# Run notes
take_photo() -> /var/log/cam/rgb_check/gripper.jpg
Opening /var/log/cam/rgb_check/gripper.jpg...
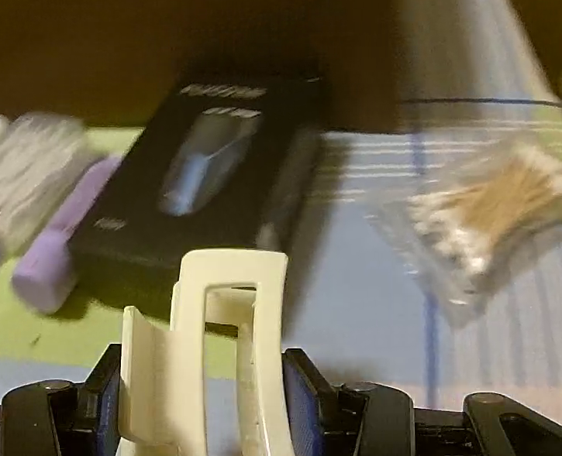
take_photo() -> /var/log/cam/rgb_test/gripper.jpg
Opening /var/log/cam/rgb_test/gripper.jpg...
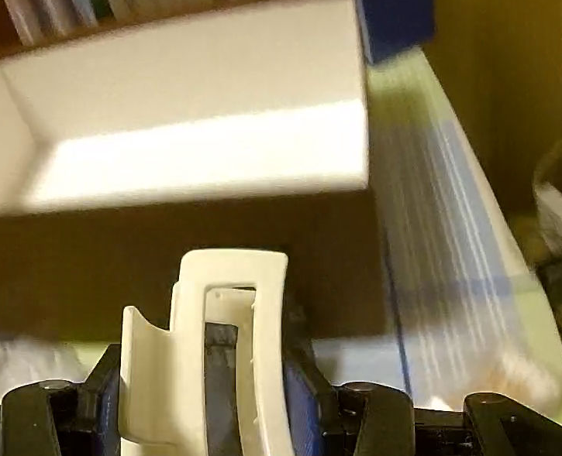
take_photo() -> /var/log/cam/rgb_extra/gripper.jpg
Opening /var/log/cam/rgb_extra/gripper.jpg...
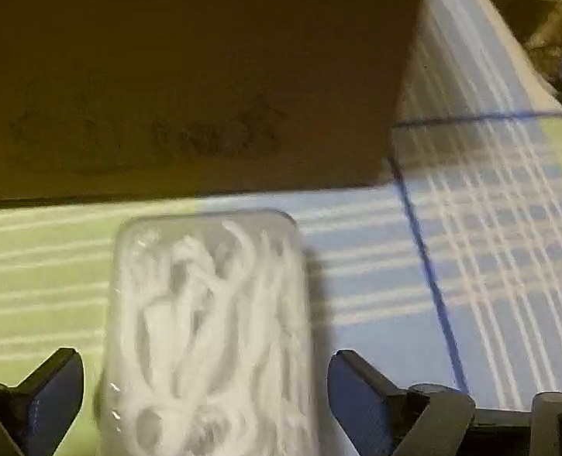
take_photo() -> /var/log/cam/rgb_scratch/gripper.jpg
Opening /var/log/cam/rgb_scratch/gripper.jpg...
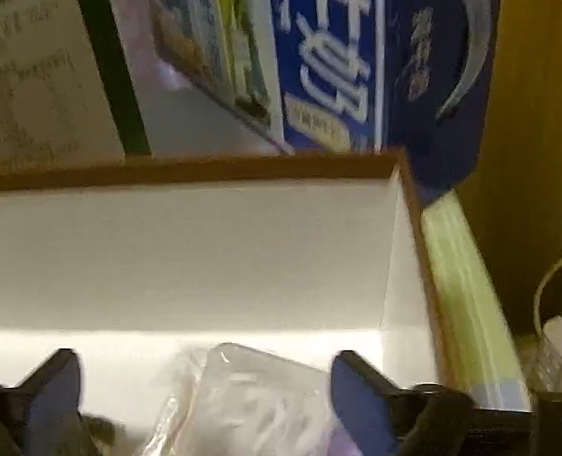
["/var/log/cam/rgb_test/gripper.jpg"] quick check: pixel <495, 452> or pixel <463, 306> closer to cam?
pixel <495, 452>
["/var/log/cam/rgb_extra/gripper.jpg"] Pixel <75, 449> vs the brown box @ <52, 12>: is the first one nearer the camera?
No.
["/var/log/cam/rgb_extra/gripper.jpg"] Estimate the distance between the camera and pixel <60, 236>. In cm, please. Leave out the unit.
20.1
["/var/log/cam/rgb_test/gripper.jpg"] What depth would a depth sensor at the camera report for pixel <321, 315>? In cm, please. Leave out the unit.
31.6
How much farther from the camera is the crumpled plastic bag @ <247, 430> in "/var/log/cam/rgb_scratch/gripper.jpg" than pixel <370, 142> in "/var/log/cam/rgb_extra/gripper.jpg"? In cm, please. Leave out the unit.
5.4
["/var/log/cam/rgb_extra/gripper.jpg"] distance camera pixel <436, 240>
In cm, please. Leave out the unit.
20.2
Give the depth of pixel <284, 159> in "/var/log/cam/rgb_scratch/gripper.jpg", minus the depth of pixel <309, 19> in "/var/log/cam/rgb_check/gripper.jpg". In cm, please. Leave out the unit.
-5.3
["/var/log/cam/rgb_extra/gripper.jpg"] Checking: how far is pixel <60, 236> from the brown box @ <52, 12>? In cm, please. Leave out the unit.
9.4
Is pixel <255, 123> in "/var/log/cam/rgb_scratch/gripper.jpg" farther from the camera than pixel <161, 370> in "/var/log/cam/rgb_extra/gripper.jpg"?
Yes.
